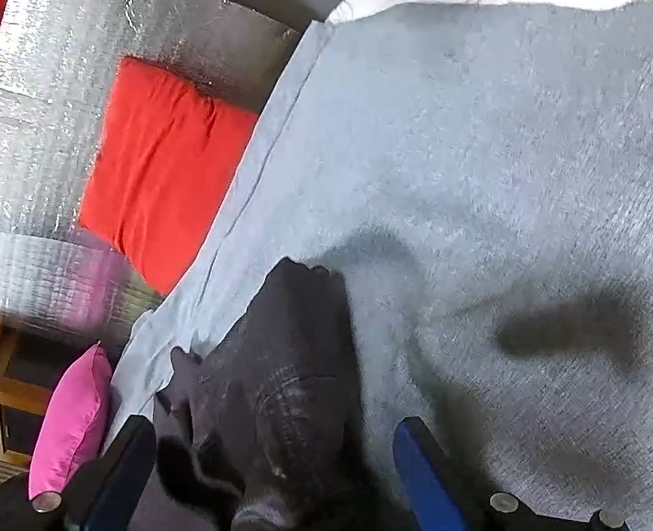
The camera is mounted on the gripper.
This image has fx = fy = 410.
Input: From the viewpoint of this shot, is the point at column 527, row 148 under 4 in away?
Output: Nope
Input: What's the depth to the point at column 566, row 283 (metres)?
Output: 0.126 m
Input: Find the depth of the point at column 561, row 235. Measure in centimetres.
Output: 13.3 cm
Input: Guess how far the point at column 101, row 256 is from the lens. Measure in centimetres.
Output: 89.1 cm
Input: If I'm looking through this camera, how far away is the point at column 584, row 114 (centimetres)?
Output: 13.4 cm
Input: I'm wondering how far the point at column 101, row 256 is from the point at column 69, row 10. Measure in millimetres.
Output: 603 mm
